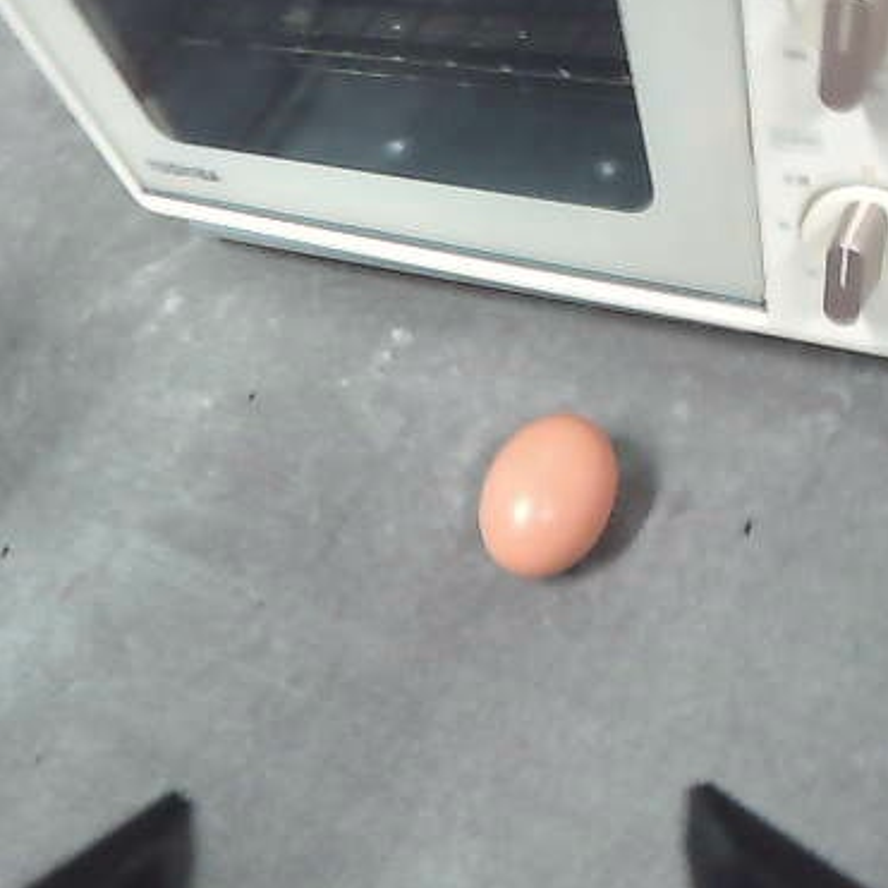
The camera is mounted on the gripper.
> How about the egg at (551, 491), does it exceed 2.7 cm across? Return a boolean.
True
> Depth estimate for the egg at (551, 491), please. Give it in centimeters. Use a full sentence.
The z-distance from the camera to the egg at (551, 491) is 34.4 cm.
